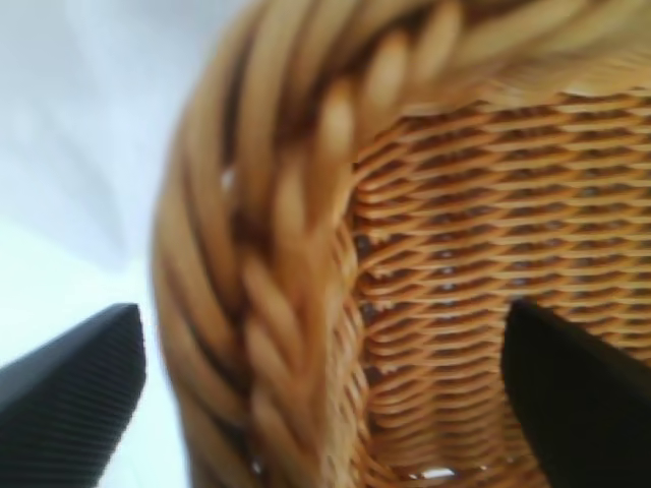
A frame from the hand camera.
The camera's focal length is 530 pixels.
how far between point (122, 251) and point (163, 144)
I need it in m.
0.034 m
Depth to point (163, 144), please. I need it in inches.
5.7 in
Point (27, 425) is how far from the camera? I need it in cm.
7.8 cm
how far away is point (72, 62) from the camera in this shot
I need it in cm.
13.2 cm
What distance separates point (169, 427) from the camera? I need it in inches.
7.0 in
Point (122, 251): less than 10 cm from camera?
no
